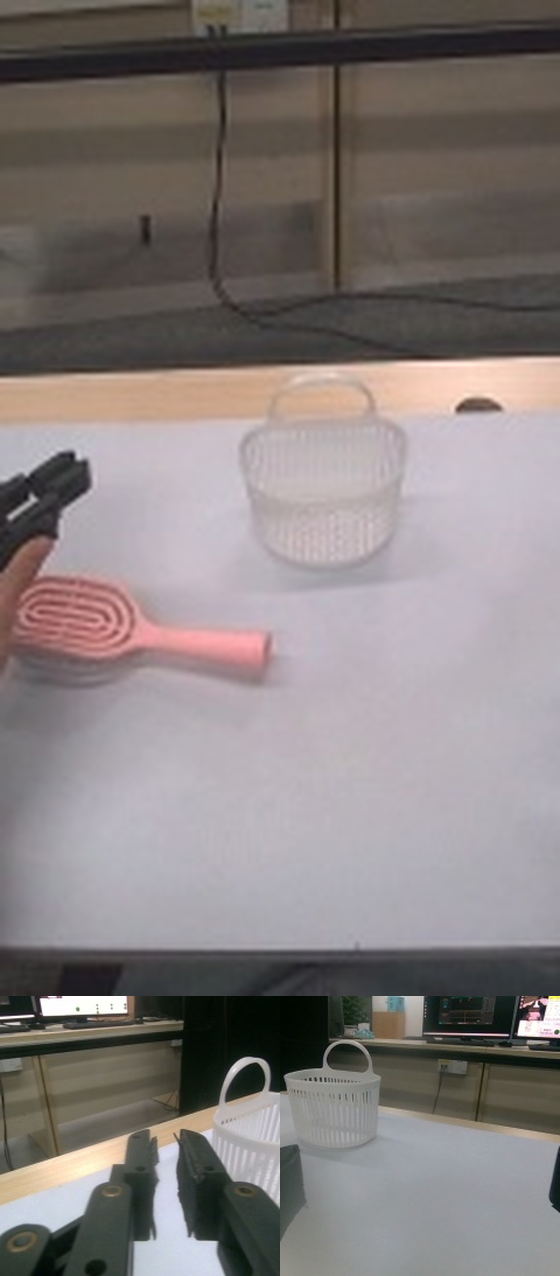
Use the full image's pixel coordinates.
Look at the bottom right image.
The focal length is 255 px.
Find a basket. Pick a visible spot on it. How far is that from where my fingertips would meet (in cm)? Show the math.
Where the fingertips would meet: at (423, 1150), depth ~ 11.2 cm
Basket: at (334, 1106), depth ~ 32.8 cm
Ahead = object depth - fingertip depth = 32.8 - 11.2 = 21.6 cm
Right of the fingertips ~ -9.8 cm
Down from the fingertips ~ -4.4 cm
Straight-line distance = sqrt(ahead**2 + right**2 + down**2) = sqrt(21.6**2 + (-9.8)**2 + (-4.4)**2) = 24.1 cm
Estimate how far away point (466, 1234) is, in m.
0.216
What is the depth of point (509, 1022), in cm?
158.4
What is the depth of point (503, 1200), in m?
0.260
